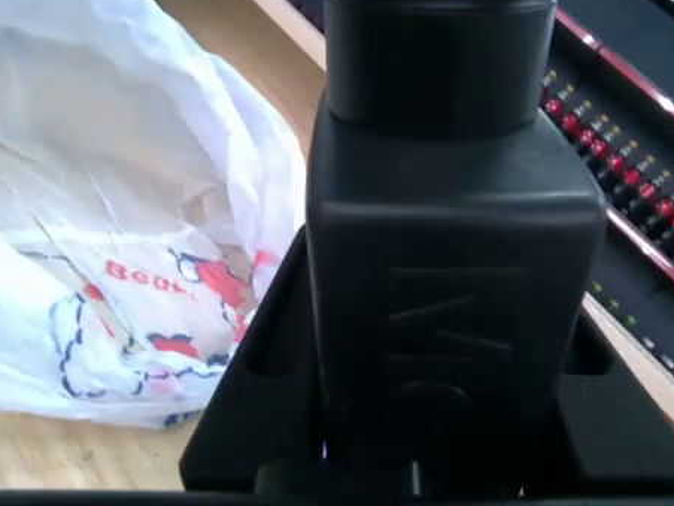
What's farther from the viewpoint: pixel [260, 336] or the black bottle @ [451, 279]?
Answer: My answer is pixel [260, 336].
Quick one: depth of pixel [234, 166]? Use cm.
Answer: It's 39.9cm away.
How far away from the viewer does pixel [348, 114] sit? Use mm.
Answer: About 66mm from the camera.
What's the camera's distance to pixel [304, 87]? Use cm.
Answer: Approximately 58.6cm.
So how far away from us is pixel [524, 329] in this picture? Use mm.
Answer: It's roughly 61mm from the lens.
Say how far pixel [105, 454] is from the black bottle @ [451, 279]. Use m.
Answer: Looks like 0.217m.
